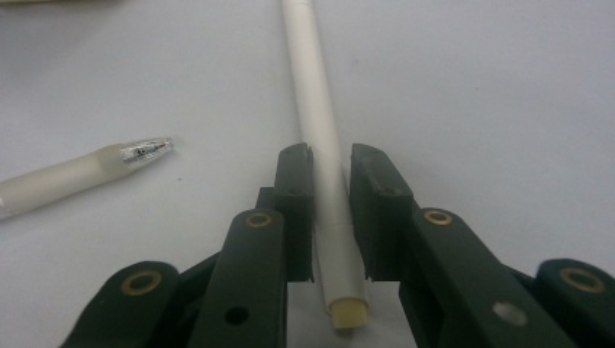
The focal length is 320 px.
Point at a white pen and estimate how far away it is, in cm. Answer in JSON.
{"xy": [28, 192], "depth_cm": 10.2}
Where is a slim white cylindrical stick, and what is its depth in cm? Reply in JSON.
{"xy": [340, 263], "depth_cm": 8.6}
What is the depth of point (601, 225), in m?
0.105
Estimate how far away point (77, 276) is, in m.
0.101
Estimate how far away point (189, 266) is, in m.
0.101
